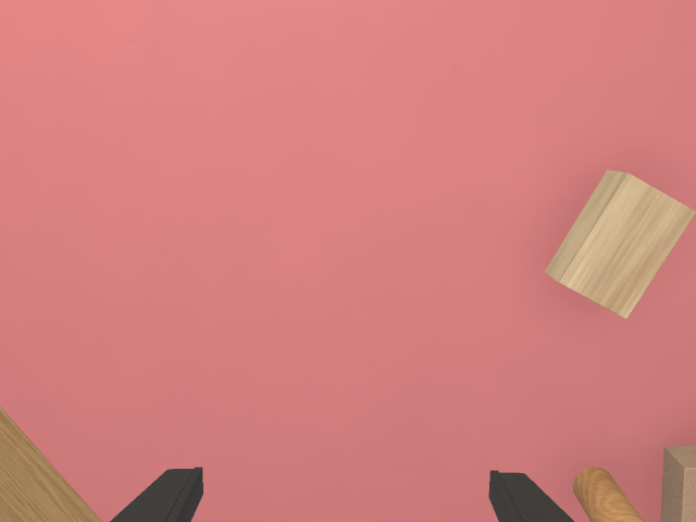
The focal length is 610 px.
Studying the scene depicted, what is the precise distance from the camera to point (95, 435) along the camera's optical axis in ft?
1.439

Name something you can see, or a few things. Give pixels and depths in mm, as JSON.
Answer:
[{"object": "cylinder", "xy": [603, 497], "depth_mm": 399}, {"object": "block", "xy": [619, 241], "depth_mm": 368}]

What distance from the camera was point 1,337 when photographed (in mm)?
426

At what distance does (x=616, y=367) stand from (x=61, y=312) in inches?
15.02

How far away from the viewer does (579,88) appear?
0.382m

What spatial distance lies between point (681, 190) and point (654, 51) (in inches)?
3.54

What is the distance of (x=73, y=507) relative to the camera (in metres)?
1.428

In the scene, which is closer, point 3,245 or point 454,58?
point 454,58

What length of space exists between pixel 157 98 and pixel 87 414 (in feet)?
0.739

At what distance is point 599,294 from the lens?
1.228 feet

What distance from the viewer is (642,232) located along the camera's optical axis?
36.6 cm

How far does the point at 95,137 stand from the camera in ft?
1.302

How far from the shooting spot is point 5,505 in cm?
143.2

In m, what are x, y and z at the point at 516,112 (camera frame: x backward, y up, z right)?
(-0.386, 0.094, 0.107)

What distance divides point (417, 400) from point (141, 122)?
10.28 inches

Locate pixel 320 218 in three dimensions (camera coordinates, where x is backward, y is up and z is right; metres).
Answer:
(-0.403, 0.028, -0.018)
